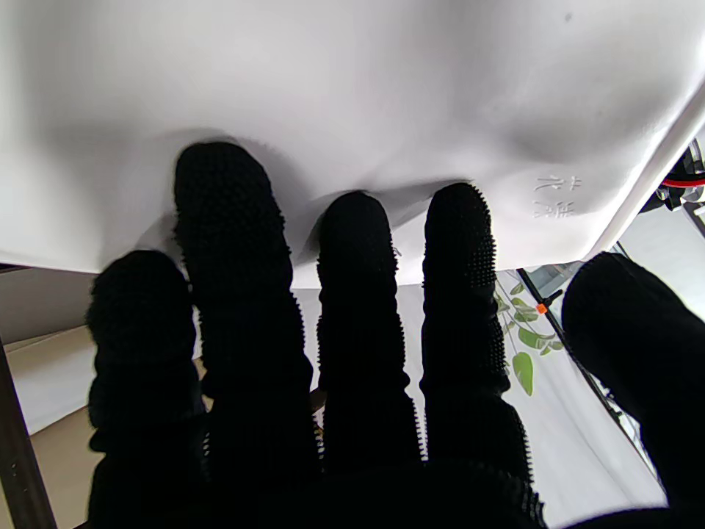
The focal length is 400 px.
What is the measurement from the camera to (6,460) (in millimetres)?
176

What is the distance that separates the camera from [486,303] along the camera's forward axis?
0.317ft

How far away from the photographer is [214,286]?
6.8 cm

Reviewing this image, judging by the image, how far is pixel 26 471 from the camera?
7.05 inches

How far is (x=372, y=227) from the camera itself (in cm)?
9.3

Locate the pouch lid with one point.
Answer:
[300, 89]

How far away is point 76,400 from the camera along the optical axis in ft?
1.202

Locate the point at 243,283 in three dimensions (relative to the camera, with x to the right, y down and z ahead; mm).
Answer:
(-19, 3, 68)

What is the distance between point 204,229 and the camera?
0.223ft

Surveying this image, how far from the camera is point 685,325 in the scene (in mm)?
62

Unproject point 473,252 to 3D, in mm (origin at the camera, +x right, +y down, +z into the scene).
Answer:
(28, -3, 94)

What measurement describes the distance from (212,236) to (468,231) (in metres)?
0.058
